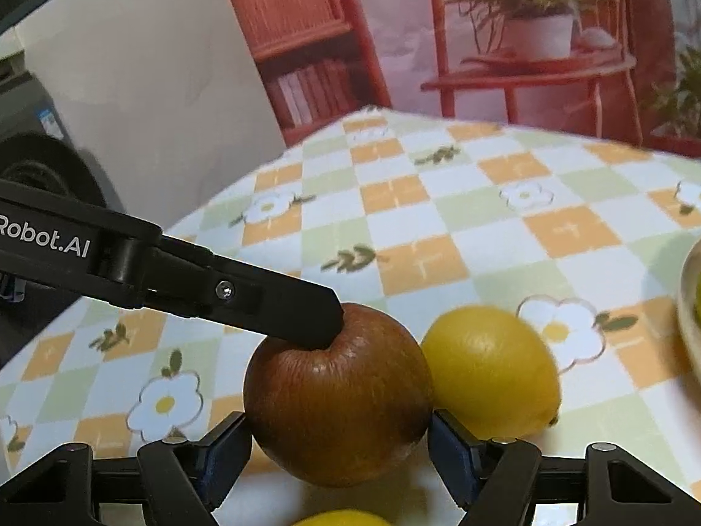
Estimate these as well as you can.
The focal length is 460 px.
What's the apple at pixel column 338, row 414's width?
a) 0.203m
b) 0.055m
c) 0.389m
d) 0.106m
=> b
How far off is the yellow citrus fruit at pixel column 335, row 525 from whoever took this picture?
a) 0.077m
b) 0.129m
=> b
